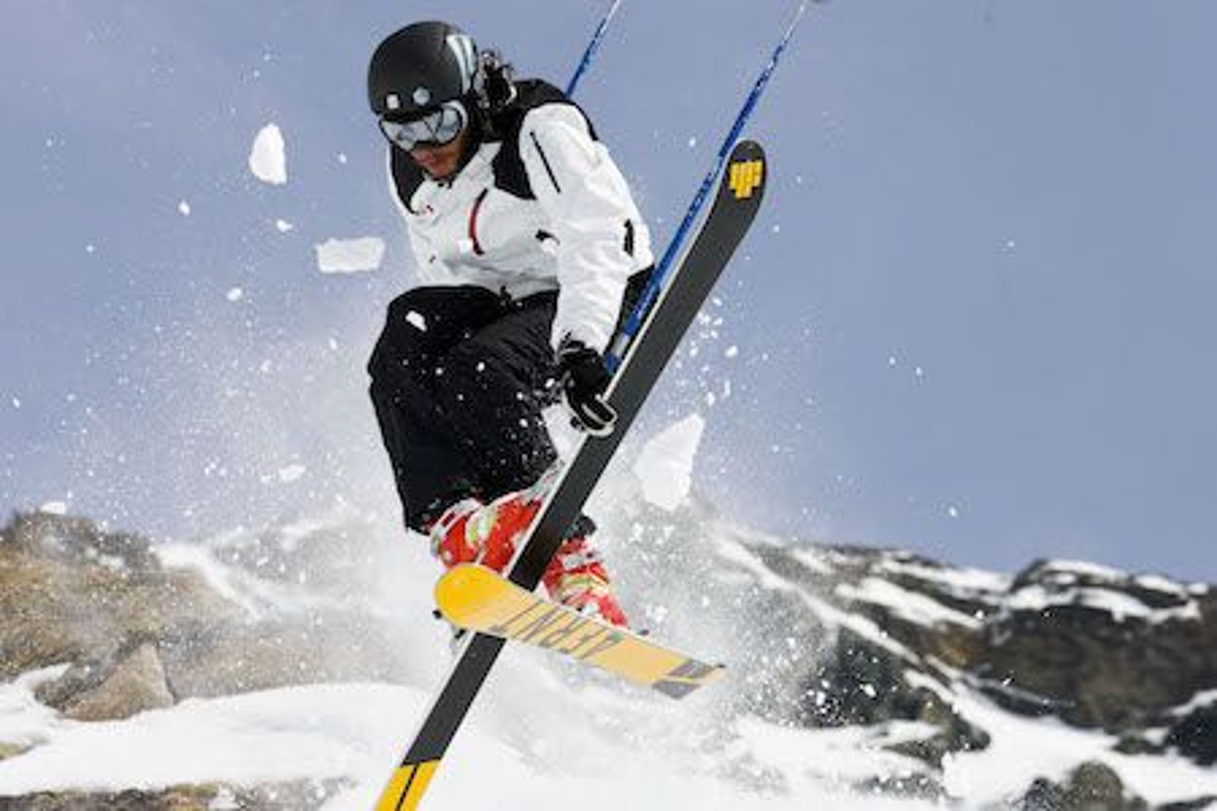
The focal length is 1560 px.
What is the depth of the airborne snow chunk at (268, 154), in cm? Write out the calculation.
Opposite edges: (269, 123), (275, 185)
Actual size: about 32.8 cm
Size in the image = sqrt((275 - 269)^2 + (185 - 123)^2) = 62 px
Depth = focal length * actual size / size in the image = 1560 * 32.8 / 62 = 825.3 cm
